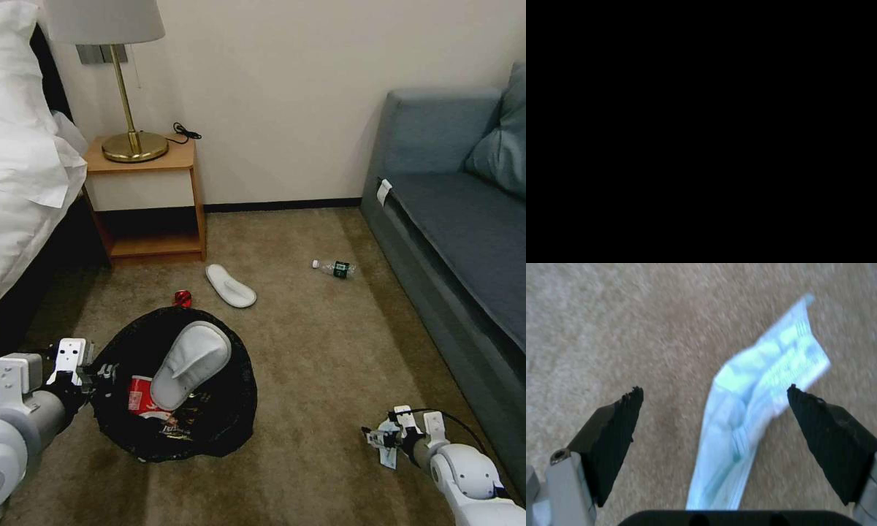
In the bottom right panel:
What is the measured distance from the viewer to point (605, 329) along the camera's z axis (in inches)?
6.97

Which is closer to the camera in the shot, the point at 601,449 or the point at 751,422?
the point at 601,449

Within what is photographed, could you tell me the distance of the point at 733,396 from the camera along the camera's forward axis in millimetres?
153

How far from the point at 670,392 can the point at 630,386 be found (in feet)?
0.128

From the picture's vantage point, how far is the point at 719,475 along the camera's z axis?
0.466 ft

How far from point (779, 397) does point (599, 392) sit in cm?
16.2

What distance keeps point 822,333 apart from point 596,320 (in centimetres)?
22.2

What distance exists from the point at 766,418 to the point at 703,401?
0.055m

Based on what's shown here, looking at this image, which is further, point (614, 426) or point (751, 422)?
point (751, 422)

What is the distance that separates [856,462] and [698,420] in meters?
0.113

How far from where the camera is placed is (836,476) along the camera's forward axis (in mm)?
82

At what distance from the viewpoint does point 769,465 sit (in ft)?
0.501

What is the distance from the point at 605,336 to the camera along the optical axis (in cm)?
17.6

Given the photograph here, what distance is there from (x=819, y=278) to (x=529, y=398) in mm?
293

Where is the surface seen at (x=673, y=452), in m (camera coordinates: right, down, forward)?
(-0.025, 0.039, 0.159)

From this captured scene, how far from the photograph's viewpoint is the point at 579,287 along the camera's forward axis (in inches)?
7.23

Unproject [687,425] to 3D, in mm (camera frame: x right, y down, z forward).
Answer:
(-13, 21, 162)

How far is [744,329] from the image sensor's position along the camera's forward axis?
172mm

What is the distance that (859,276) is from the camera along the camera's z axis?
172 millimetres

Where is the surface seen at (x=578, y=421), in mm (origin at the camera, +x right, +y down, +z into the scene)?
(-114, 19, 164)

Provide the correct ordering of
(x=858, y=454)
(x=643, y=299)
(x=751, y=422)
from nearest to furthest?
(x=858, y=454)
(x=751, y=422)
(x=643, y=299)

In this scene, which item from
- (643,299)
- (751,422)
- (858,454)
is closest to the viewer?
(858,454)

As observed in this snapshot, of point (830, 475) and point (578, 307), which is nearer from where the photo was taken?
point (830, 475)
